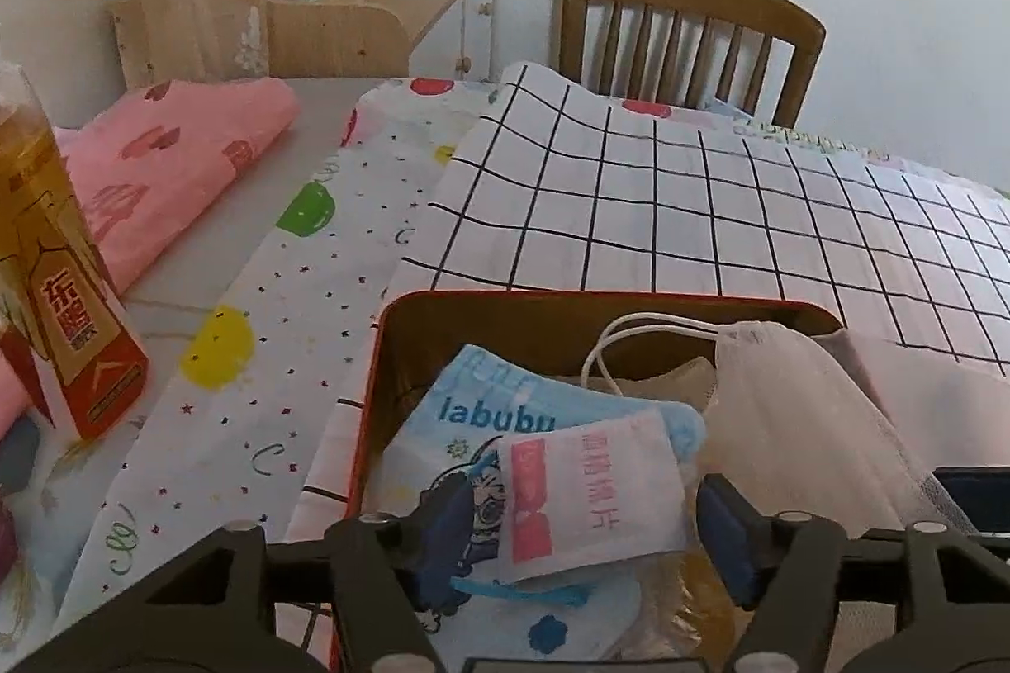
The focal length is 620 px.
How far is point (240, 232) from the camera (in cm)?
32.8
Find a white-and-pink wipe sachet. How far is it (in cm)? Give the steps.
Location: (593, 500)
Endpoints: (507, 508), (680, 476)
Size in the image = √((680 - 507)² + (508 - 476)²) = 176 px
Real size ≈ 4.5 cm
Distance = focal length × real size / size in the image = 620 × 4.5 / 176 = 15.9 cm
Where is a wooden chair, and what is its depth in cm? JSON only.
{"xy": [684, 30], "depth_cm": 99.4}
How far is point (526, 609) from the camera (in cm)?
14.7
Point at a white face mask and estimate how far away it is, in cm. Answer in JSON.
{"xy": [808, 426], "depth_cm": 16.3}
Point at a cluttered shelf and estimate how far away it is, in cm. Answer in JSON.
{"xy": [312, 3], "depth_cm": 46.2}
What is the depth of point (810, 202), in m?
0.423
